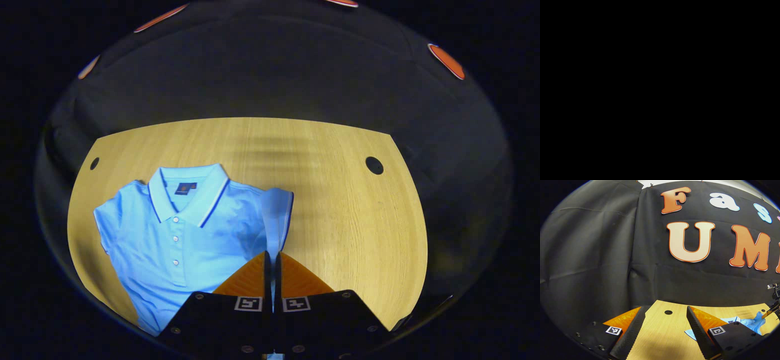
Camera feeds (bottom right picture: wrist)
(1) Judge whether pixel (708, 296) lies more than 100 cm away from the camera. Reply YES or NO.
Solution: NO
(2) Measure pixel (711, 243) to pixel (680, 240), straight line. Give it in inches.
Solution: 8.6 in
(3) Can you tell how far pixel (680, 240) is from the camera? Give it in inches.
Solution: 23.6 in
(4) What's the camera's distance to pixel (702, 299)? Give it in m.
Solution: 0.608 m
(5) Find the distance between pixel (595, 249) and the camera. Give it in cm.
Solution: 39.3 cm
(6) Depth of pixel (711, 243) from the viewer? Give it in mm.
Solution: 497 mm
